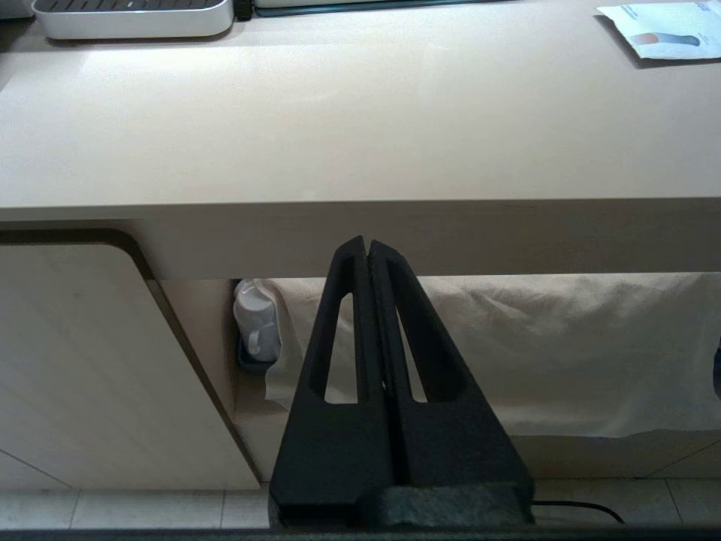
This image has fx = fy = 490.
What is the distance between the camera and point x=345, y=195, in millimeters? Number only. 348
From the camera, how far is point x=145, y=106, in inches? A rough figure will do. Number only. 16
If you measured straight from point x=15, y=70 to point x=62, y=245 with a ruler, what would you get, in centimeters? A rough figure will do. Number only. 21
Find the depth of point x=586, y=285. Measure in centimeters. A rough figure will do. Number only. 69
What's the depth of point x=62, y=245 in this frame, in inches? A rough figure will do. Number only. 14
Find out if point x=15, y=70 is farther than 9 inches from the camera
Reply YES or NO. YES
